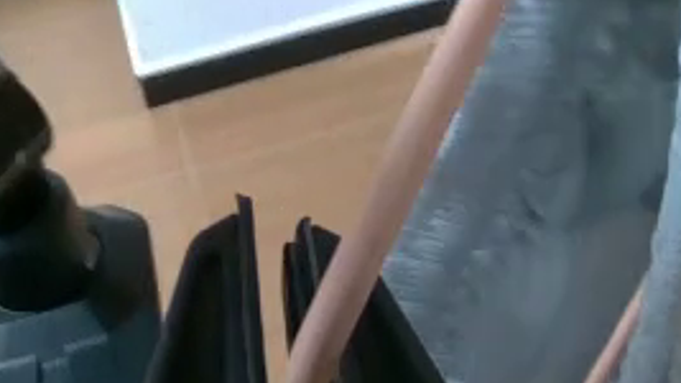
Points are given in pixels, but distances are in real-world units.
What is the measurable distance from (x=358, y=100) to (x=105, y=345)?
4.777ft

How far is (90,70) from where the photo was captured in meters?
2.219

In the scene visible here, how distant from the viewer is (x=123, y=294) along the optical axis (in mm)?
563

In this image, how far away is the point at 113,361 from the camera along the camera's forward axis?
1.704ft

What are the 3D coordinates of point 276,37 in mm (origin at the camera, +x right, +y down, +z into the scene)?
(-163, -375, 2075)

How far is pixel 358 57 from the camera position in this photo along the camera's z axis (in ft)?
6.792

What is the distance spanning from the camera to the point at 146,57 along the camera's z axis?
201.7 cm

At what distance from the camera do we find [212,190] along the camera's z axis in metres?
1.781

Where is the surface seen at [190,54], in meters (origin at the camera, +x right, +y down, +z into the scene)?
(-0.373, -0.334, 2.046)

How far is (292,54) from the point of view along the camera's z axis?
2.091m

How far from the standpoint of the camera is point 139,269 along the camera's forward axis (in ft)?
1.913

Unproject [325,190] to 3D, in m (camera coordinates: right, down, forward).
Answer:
(-0.036, -0.001, 1.734)

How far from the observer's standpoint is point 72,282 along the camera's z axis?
550 mm

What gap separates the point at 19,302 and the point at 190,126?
1.448 metres
